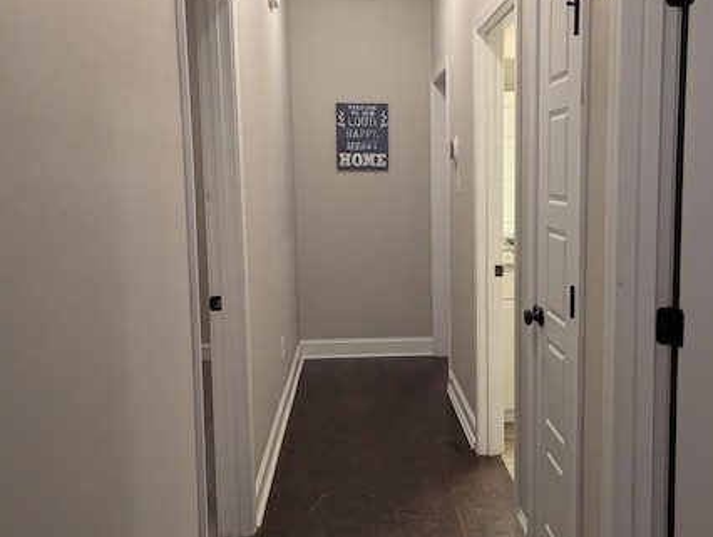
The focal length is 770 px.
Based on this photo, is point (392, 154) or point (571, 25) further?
point (392, 154)

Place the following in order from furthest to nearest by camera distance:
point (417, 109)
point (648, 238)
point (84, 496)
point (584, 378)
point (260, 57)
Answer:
point (417, 109)
point (260, 57)
point (584, 378)
point (648, 238)
point (84, 496)

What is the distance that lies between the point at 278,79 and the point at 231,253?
7.19ft

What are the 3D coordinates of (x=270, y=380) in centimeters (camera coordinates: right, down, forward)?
(-43, 56, 393)

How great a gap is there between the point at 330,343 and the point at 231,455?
311 cm

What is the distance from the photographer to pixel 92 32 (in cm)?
137

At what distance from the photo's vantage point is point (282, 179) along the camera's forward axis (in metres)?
4.88

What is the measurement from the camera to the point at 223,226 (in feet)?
9.71

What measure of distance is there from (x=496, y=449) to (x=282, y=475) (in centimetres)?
109

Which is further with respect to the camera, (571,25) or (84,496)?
(571,25)

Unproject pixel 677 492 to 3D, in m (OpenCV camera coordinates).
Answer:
(0.78, 0.55, 1.82)

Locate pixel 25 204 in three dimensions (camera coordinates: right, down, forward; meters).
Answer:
(-0.45, -0.09, 1.09)

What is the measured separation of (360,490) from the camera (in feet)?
11.7

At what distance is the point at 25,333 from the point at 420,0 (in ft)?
17.2

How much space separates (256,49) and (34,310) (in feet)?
9.34

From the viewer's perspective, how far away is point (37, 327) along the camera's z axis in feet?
3.72

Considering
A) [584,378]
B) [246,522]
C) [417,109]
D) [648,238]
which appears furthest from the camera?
[417,109]

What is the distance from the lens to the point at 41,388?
1144 mm

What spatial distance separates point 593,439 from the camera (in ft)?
6.76

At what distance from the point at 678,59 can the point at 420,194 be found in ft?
14.0

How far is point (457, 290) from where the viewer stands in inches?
185

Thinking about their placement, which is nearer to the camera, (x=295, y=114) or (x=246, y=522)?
(x=246, y=522)

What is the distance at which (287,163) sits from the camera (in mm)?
5264
